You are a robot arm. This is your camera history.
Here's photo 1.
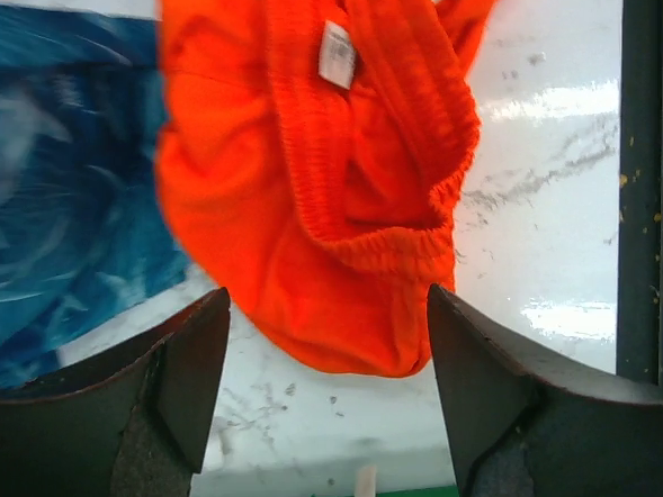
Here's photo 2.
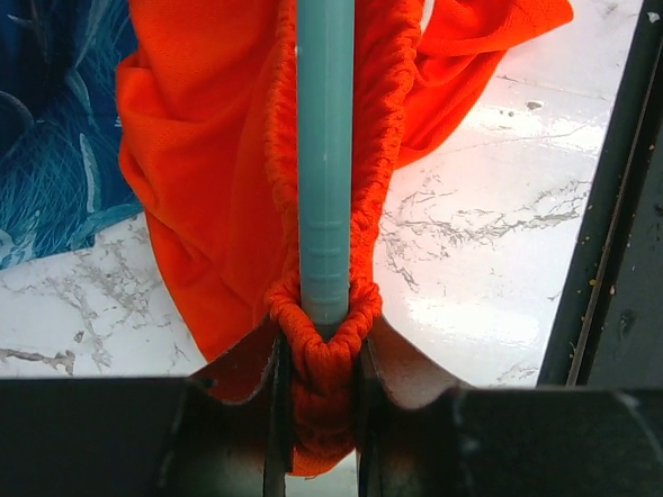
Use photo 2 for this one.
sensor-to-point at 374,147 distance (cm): 12.5
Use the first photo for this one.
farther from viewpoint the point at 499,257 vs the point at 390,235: point at 499,257
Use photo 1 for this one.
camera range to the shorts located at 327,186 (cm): 26.4
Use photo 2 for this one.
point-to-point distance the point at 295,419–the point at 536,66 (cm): 26.2
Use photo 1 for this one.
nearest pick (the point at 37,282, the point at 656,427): point at 656,427
